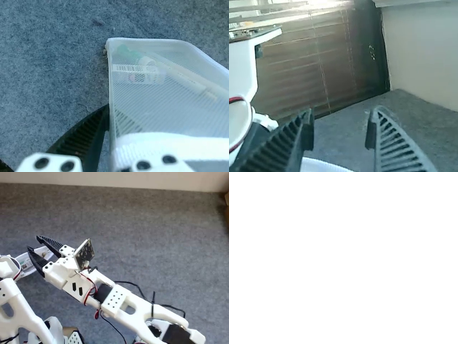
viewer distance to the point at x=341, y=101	67 centimetres.
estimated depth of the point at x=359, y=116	62 centimetres.
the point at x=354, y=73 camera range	67 centimetres.
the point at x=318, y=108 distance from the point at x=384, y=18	28 centimetres.
